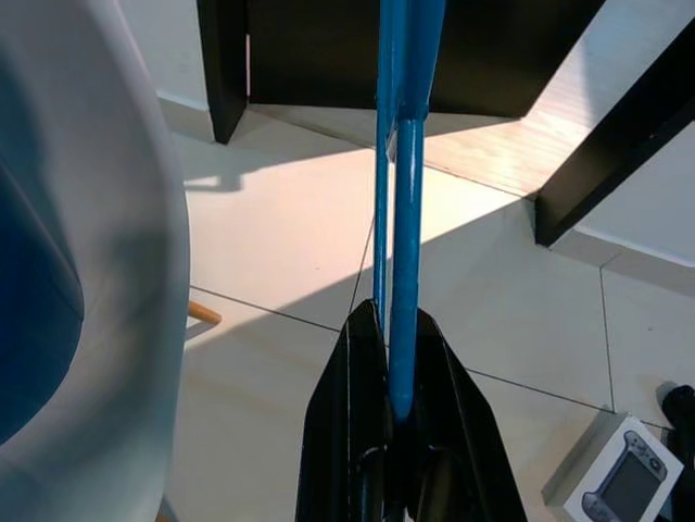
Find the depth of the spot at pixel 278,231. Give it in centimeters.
~93.9 cm
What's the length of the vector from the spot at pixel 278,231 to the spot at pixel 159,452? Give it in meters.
~0.610 m
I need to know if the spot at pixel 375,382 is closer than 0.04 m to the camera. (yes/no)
no
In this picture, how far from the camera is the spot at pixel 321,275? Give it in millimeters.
~917 mm
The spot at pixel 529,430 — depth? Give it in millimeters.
~849 mm
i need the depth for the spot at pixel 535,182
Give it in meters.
~1.166 m
